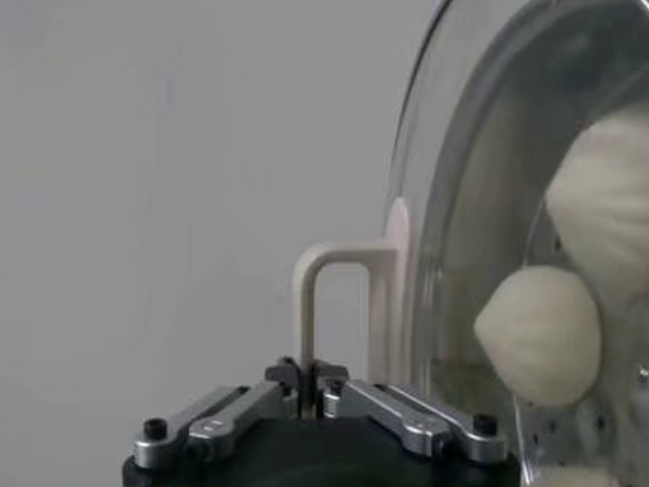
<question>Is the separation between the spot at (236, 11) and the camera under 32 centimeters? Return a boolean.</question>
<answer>false</answer>
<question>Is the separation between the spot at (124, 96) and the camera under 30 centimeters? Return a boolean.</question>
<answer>false</answer>
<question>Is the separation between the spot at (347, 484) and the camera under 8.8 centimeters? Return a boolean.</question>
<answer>false</answer>
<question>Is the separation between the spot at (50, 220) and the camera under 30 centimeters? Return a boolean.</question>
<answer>false</answer>
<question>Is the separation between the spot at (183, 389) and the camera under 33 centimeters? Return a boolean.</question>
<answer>false</answer>
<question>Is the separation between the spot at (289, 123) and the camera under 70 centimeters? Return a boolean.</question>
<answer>true</answer>
